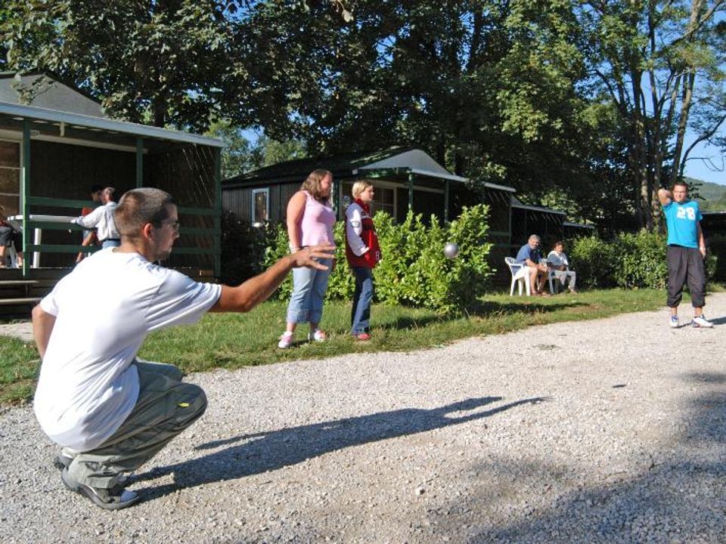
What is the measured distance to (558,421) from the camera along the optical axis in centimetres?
379

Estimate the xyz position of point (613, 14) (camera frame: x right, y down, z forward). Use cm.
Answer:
(747, -768, 1872)

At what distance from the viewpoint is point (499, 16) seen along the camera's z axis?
2086 cm

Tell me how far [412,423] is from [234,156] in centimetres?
5950

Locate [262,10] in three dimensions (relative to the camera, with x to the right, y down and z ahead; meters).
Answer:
(-2.23, -5.81, 13.95)

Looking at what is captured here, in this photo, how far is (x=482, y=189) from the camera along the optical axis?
60.9 feet

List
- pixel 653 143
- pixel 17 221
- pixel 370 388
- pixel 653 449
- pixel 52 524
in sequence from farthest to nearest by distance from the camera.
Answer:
pixel 653 143, pixel 17 221, pixel 370 388, pixel 653 449, pixel 52 524

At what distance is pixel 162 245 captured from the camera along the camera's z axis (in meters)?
2.70

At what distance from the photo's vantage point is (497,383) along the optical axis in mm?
4871

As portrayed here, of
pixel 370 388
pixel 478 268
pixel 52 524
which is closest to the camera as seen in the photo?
pixel 52 524

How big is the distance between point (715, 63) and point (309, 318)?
59.0 ft

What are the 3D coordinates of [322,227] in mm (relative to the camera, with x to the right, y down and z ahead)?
(-391, -435, 6062)

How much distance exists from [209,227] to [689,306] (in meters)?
9.42

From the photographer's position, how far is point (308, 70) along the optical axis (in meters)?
14.5

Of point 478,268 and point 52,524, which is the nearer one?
point 52,524

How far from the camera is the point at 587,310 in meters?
10.2

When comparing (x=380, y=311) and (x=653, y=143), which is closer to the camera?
(x=380, y=311)

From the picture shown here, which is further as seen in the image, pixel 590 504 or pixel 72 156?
pixel 72 156

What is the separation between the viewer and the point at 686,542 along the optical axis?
2.27 meters

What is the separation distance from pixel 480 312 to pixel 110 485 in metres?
6.90

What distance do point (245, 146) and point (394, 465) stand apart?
59360 millimetres

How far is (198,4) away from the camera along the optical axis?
12477mm

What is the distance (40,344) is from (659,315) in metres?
9.50
